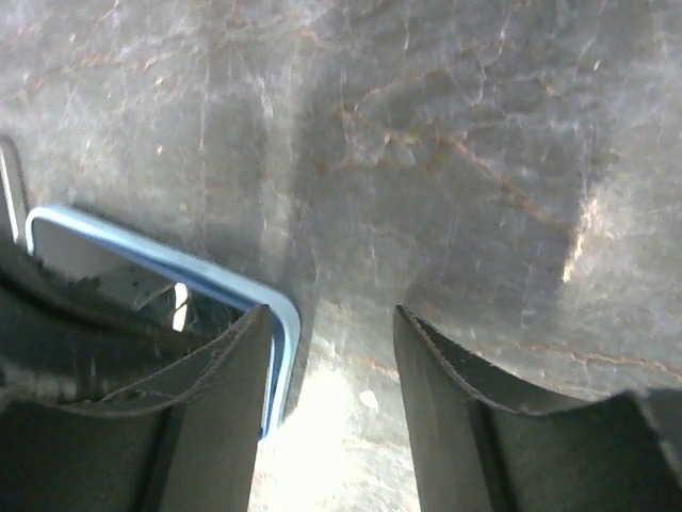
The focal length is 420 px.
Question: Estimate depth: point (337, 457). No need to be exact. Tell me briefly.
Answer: The estimated depth of point (337, 457) from the camera is 18 cm.

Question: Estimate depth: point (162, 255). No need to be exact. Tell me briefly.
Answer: The estimated depth of point (162, 255) from the camera is 18 cm.

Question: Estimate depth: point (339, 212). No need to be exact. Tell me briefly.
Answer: The estimated depth of point (339, 212) from the camera is 15 cm.

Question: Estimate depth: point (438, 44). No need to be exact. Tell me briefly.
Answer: The estimated depth of point (438, 44) from the camera is 12 cm.

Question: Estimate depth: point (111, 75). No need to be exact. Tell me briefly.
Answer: The estimated depth of point (111, 75) from the camera is 18 cm.

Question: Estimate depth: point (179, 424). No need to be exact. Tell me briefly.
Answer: The estimated depth of point (179, 424) from the camera is 6 cm.

